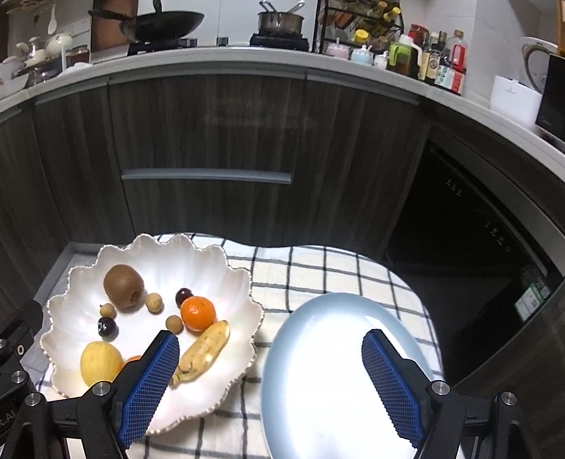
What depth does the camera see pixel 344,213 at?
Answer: 95.4 cm
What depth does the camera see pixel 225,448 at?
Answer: 21.6 cm
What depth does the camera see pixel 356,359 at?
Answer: 32.4 cm
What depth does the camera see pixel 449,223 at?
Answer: 63.4 cm
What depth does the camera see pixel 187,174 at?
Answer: 83.6 cm
